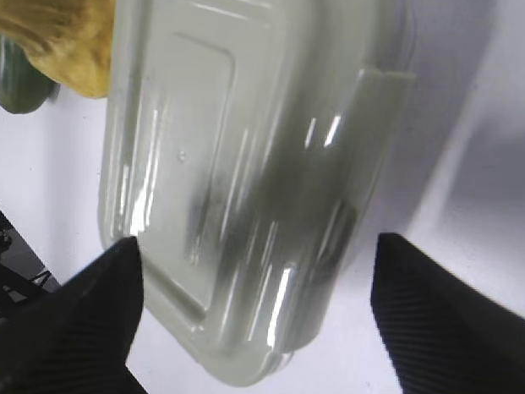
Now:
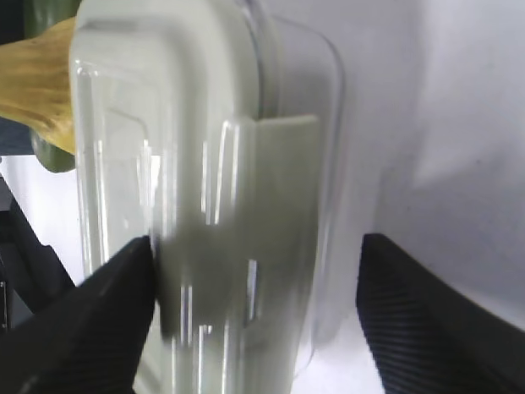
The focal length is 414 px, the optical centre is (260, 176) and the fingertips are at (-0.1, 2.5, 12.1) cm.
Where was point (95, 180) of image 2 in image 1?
[139, 107]
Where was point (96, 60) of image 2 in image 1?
out of view
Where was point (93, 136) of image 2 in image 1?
[144, 60]
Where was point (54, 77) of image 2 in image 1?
out of view
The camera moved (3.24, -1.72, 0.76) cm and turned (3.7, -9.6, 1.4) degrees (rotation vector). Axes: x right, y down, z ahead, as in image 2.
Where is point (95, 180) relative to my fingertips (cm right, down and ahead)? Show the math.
In image 1: (139, 107)
Lens distortion: small
With the camera's turn undone = (139, 107) rotated by (-3.7, 9.6, -1.4) degrees = (211, 138)
Shift in x = 211 - 95 = 116 px
Pixels from centre = 211 - 260 = -49 px
Depth = (focal length * move right - pixels from centre * move ahead) / shift = (414 * 3.24 - (-49) * 0.76) / 116 = (1341.36 - (-37.24)) / 116 = 1378.6 / 116 = 11.9 cm
Right of the camera = (x - centre x) * depth / focal length = (95 - 260) * 11.9 / 414 = -4.7 cm
Down from the camera = (y - centre y) * depth / focal length = (180 - 176) * 11.9 / 414 = 0.1 cm
Offset = (right, down, depth) - fingertips = (-4.7, 0.1, 11.9) - (-0.1, 2.5, 12.1) = (-4.6, -2.4, -0.2) cm
If I closed now, would that point be between the fingertips? no
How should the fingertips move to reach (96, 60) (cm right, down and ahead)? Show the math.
In image 1: out of view, so can't triangulate
Depth: about 11.3 cm
Right of the camera = (x - centre x) * depth / focal length = (96 - 260) * 11.3 / 414 = -4.5 cm
Down from the camera = (y - centre y) * depth / focal length = (60 - 176) * 11.3 / 414 = -3.2 cm
Offset = (right, down, depth) - fingertips = (-4.5, -3.2, 11.3) - (-0.1, 2.5, 12.1) = (-4.4, -5.7, -0.8) cm
If I closed now, would that point be between the fingertips? no
